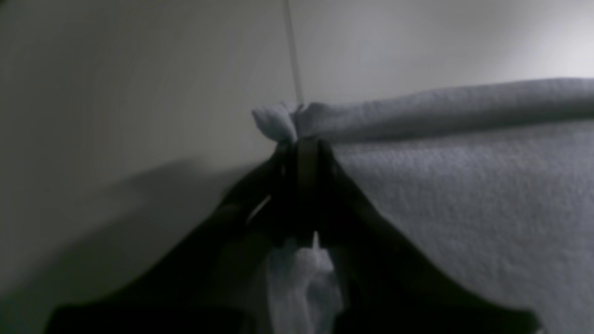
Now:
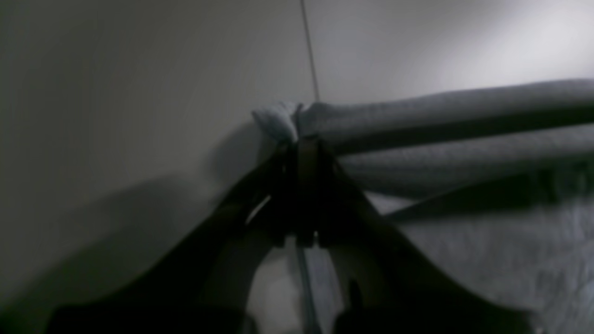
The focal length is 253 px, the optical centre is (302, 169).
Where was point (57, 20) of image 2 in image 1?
[50, 273]
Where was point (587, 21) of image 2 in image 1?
out of view
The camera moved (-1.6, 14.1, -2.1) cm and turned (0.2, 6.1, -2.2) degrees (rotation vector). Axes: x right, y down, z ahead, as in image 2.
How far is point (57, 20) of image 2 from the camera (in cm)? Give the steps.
Match in image 1: (50, 273)
Lens distortion: small
Corrected for the turn = (50, 273) rotated by (-0.2, -6.1, 2.2) degrees = (-15, 276)
Disparity in y = 276 - 20 = 256 px
Pixels from centre = 276 - 169 = 107 px
Depth = (focal length · move down - pixels from centre · move ahead) / disparity = (253 · 14.1 - 107 · (-2.1)) / 256 = (3567.3 - (-224.7)) / 256 = 3792 / 256 = 14.8 cm
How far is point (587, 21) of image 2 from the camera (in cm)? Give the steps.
Match in image 1: out of view, so can't triangulate
Depth by eye ≈ 21.5 cm
